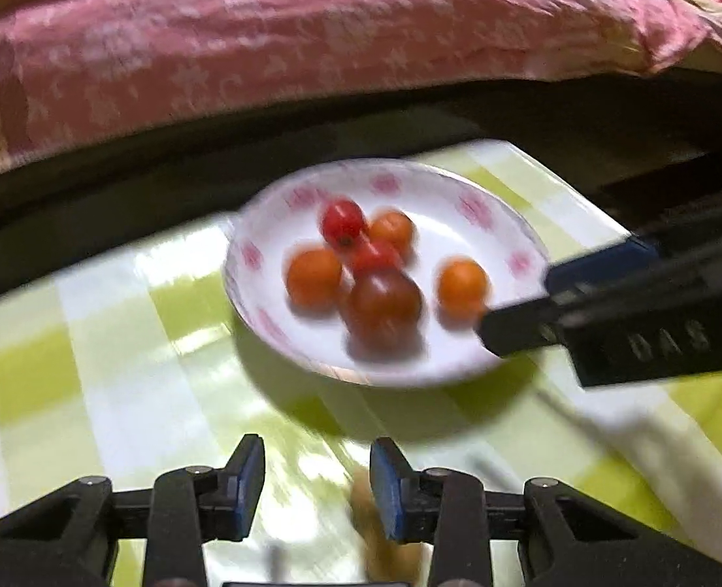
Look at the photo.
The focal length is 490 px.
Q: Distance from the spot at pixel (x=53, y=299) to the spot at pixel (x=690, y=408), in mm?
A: Approximately 399 mm
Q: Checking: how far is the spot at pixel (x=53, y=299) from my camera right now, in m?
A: Approximately 0.267 m
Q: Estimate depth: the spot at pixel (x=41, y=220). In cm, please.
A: Approximately 26.4 cm
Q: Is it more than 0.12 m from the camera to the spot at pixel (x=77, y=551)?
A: No
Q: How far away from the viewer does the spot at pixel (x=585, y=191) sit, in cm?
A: Approximately 56.9 cm
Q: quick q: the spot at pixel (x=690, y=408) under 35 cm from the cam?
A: Yes
